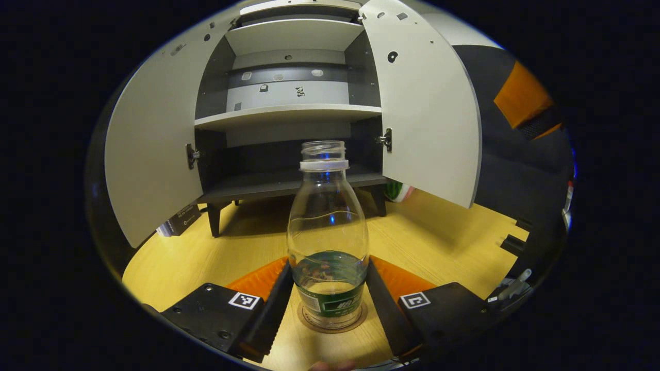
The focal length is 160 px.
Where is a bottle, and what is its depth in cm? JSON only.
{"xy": [326, 231], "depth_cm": 10.2}
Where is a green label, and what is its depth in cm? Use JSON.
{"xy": [328, 305], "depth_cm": 9.9}
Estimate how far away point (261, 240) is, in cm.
33.5
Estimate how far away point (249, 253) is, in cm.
28.9
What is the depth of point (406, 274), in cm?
9.8
